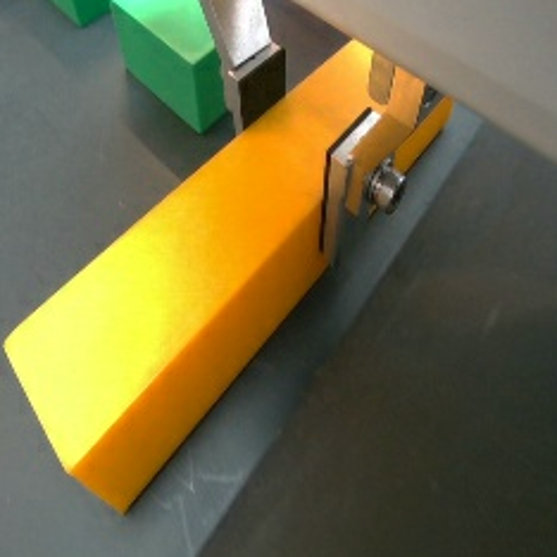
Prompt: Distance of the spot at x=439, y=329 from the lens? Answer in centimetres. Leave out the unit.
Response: 10.6

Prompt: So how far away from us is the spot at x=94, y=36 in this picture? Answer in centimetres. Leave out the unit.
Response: 21.4

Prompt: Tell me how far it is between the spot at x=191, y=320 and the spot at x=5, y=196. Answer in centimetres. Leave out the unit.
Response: 12.2

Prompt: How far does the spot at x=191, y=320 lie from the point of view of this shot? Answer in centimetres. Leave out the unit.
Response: 10.1

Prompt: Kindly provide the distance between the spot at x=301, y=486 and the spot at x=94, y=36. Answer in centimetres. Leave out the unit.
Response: 21.8

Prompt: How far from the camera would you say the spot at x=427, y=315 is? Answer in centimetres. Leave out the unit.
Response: 11.4

